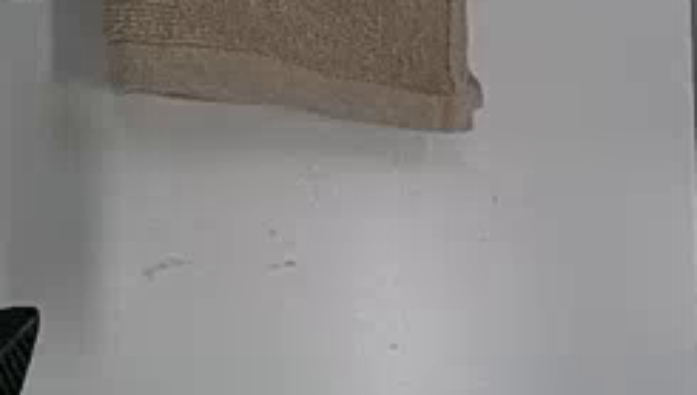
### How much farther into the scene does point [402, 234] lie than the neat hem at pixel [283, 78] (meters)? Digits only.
0.048

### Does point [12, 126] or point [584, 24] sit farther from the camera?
point [584, 24]

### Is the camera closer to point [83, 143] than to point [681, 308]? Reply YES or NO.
YES

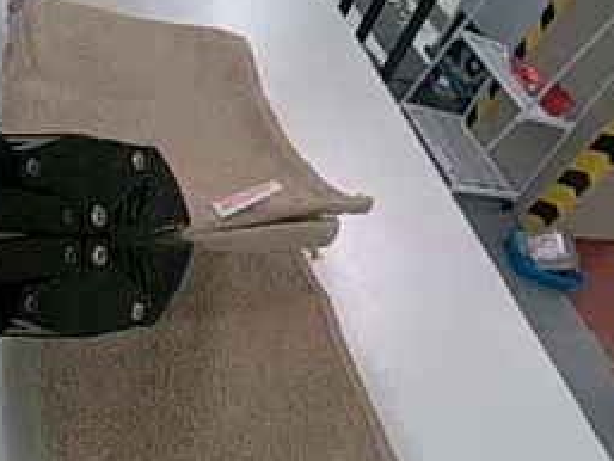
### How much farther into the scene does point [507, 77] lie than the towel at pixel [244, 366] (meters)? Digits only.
1.643

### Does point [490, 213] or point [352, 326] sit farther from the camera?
point [490, 213]

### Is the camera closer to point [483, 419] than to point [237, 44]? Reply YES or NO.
YES

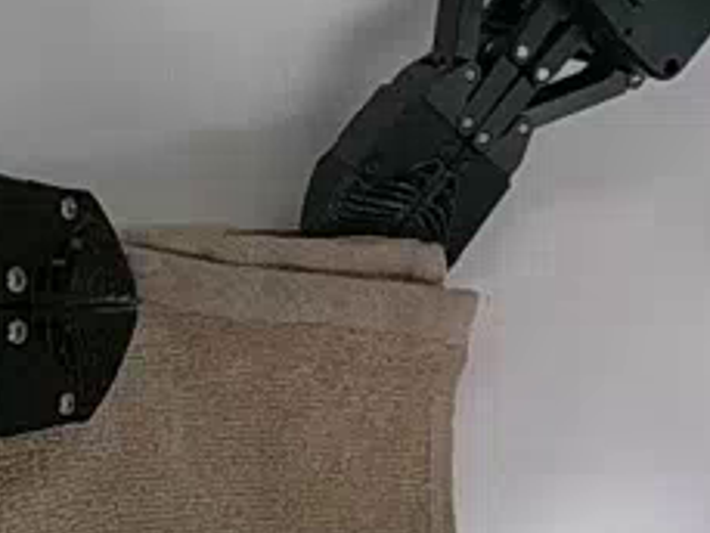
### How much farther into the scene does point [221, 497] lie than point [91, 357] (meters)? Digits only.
0.042

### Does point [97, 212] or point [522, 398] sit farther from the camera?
point [522, 398]

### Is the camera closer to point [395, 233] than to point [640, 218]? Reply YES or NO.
YES

